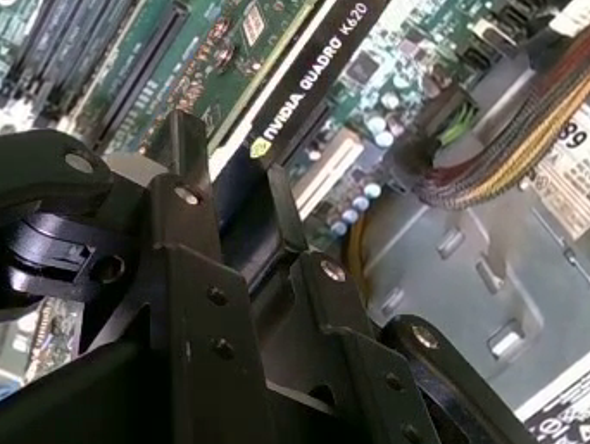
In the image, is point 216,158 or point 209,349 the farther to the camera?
point 216,158

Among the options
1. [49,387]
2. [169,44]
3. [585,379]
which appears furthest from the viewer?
[169,44]

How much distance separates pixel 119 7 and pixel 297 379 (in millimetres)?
226

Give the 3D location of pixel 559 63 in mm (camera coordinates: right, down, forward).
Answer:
(94, -57, 259)

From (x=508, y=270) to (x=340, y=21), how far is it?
0.561ft

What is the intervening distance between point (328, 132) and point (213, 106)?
0.631ft

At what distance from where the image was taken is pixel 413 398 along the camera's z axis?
9.5cm

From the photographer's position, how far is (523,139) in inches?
10.29

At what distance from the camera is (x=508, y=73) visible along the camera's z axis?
0.313 metres

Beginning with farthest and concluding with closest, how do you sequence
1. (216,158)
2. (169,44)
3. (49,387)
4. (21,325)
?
1. (169,44)
2. (21,325)
3. (216,158)
4. (49,387)

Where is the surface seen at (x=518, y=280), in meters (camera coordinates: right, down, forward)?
(0.082, 0.022, 0.269)

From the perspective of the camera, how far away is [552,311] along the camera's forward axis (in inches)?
9.86

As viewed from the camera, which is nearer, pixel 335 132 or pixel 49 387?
pixel 49 387

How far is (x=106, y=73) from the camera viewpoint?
0.302 meters

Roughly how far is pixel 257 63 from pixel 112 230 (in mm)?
49

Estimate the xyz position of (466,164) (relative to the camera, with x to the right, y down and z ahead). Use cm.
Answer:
(6.4, -2.2, 26.9)

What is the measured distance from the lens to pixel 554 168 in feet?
0.925

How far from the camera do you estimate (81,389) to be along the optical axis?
7.4 cm

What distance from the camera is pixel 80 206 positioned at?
10.2cm

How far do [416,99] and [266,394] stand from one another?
10.62 inches

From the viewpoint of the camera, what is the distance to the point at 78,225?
0.101m

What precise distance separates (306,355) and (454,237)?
210mm

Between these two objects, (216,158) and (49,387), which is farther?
(216,158)
